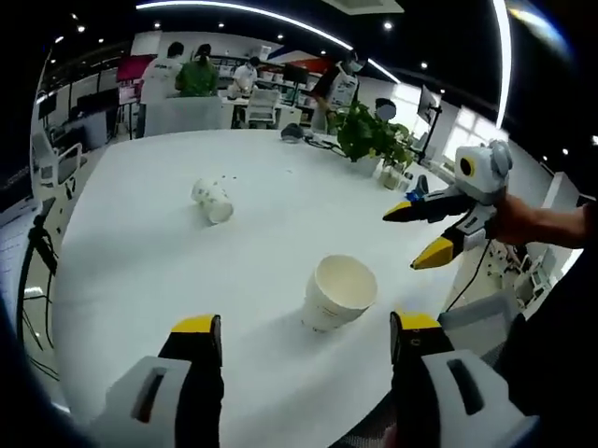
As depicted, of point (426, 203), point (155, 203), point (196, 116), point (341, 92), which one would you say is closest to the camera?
point (426, 203)

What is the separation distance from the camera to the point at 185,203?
1.300ft

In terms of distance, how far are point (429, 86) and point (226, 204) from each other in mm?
6198

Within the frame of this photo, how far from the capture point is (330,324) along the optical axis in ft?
0.663

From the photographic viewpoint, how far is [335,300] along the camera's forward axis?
19.1 centimetres

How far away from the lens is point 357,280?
212 mm

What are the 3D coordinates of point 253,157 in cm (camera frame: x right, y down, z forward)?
(-18.7, -24.9, 69.5)

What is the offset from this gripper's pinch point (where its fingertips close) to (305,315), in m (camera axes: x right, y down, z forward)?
(0.004, 0.069, 0.111)

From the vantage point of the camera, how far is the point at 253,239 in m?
0.370

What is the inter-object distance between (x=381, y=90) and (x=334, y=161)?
5.966m

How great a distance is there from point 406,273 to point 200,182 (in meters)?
0.494

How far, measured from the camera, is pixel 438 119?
387.1 centimetres

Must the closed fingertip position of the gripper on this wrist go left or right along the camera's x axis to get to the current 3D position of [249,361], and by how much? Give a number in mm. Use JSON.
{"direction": "left", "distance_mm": 65}

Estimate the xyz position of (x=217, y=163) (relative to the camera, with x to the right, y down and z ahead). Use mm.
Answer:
(-285, -198, 589)

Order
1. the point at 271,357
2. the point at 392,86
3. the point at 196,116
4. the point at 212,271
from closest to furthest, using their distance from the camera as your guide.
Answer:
1. the point at 271,357
2. the point at 212,271
3. the point at 196,116
4. the point at 392,86

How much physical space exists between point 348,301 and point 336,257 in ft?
0.173

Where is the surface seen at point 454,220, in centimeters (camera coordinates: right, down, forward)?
(75.6, -1.5, 77.8)

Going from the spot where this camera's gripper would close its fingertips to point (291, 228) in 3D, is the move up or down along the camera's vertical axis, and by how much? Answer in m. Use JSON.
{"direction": "up", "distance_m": 0.041}

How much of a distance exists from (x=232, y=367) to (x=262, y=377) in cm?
3.9

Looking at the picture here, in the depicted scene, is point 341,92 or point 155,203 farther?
point 341,92

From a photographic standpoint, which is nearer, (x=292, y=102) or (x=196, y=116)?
(x=196, y=116)

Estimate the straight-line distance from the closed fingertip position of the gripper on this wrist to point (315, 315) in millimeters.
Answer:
98

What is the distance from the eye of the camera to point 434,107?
1.566 meters

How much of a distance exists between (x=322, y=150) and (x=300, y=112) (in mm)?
2479

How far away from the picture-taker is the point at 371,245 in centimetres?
44.8

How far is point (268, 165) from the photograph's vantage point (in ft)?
2.174
